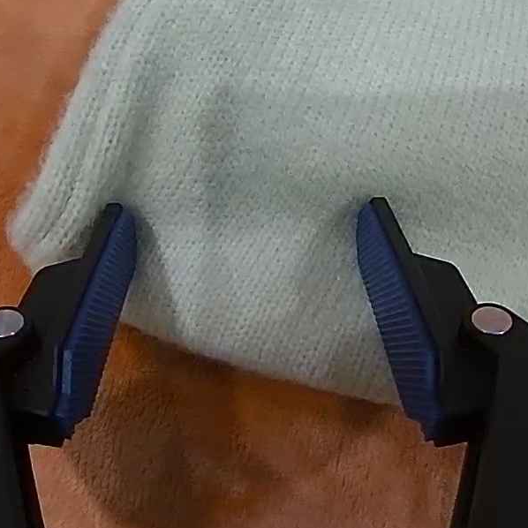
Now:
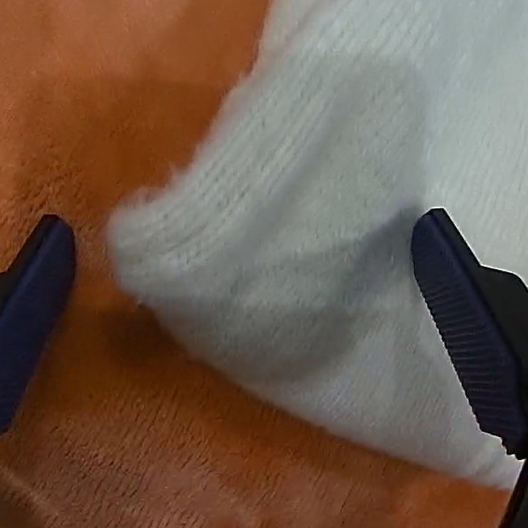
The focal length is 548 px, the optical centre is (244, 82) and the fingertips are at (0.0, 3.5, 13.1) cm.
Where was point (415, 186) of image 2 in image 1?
[268, 126]
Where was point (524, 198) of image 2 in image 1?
[440, 96]
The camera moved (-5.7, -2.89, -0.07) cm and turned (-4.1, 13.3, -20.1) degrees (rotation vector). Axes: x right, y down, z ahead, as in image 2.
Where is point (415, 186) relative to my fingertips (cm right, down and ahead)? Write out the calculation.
In image 1: (268, 126)
Lens distortion: small
Without the rotation = (268, 126) rotated by (4.1, -13.3, 20.1) degrees = (132, 71)
Parallax in x = 132 - 415 = -283 px
Pixels from centre = 132 - 244 = -112 px
Depth = (focal length · move right - pixels from centre · move ahead) / parallax = (548 · (-5.7) - (-112) · (-0.07)) / (-283) = (-3123.6 - 7.84) / (-283) = -3131.44 / (-283) = 11.1 cm
Right of the camera ≈ 3.6 cm
Down from the camera ≈ 2.2 cm
From the fingertips = (right, down, depth) - fingertips = (3.6, 2.2, 11.1) - (0.0, 3.5, 13.1) = (3.6, -1.3, -2.0) cm
Between the fingers? maybe
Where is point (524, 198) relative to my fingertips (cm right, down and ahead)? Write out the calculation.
In image 1: (440, 96)
Lens distortion: too large to triangulate
Depth ≈ 13.7 cm
Right of the camera ≈ 7.9 cm
Down from the camera ≈ 3.3 cm
From the fingertips = (right, down, depth) - fingertips = (7.9, 3.3, 13.7) - (0.0, 3.5, 13.1) = (7.9, -0.2, 0.6) cm
Between the fingers? no
